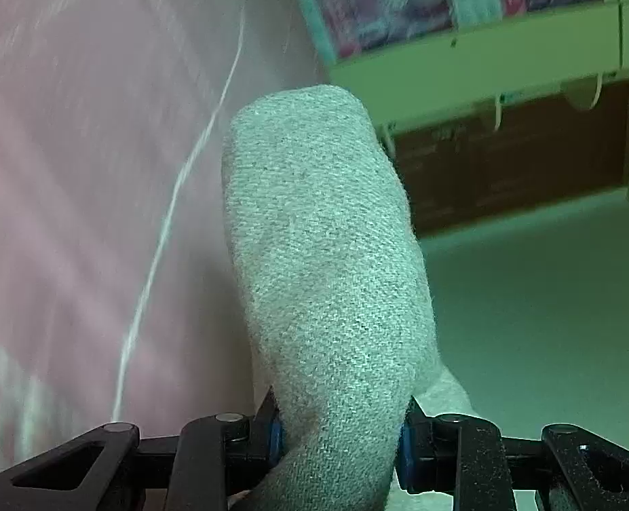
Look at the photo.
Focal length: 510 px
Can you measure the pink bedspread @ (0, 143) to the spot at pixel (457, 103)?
2.116 meters.
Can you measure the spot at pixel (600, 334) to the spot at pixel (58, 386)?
2.973 meters.
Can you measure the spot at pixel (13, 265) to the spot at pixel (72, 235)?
0.039 meters.
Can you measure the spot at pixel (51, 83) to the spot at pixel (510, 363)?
2.826 meters.
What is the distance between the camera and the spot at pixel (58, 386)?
0.146 meters.
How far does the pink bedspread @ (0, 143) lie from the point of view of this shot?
0.149 meters.
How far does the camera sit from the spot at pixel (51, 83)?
0.188 meters.
